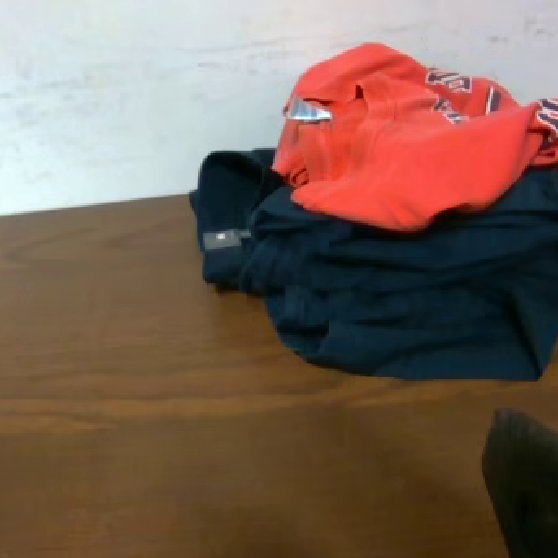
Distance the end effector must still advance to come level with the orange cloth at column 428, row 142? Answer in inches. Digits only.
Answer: 10.3
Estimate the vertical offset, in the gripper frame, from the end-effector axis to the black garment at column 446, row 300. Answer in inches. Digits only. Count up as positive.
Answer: -3.8
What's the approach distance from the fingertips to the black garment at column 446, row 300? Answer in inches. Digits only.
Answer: 9.4
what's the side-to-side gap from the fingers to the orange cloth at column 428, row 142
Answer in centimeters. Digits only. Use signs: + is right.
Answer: 13.0
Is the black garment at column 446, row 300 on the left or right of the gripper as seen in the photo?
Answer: right
